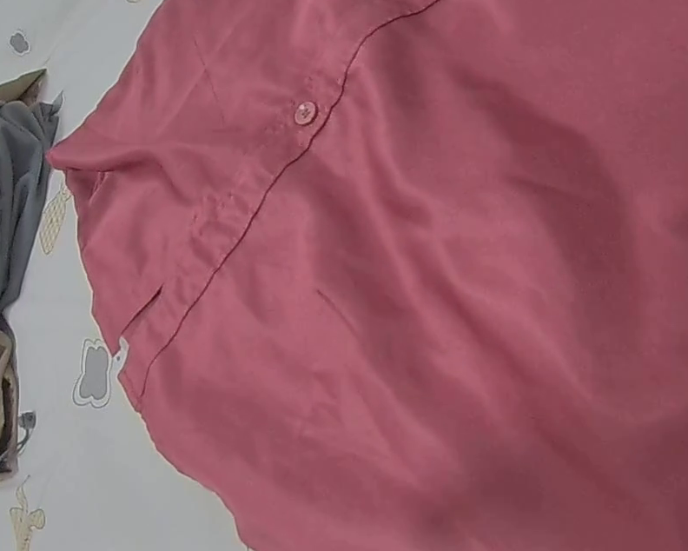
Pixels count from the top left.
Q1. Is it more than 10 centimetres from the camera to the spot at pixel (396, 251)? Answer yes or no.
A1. yes

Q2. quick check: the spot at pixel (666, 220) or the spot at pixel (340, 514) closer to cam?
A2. the spot at pixel (666, 220)

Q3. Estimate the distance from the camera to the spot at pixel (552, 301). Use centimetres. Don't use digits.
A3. thirteen centimetres

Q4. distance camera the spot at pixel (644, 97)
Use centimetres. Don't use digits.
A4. fourteen centimetres

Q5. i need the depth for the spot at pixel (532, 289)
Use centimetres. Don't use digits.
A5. thirteen centimetres

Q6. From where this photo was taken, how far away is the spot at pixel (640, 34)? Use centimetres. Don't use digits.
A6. fourteen centimetres

